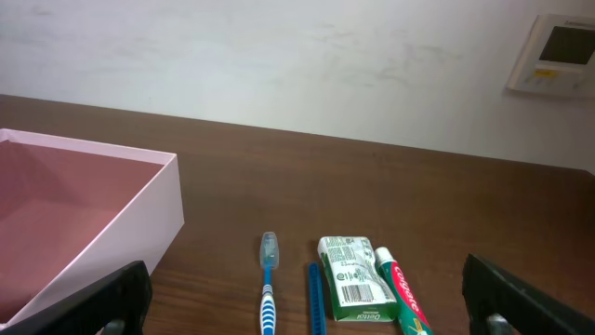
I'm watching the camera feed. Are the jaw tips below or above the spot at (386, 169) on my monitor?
Below
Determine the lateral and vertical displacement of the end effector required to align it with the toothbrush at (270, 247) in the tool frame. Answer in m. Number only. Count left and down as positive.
+0.026, +0.131
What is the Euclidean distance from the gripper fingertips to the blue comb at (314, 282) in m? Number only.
0.210
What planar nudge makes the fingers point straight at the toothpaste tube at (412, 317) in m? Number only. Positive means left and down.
-0.099, +0.151
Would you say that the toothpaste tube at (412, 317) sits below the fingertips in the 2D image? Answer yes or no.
Yes
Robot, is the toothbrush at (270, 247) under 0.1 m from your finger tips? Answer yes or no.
No
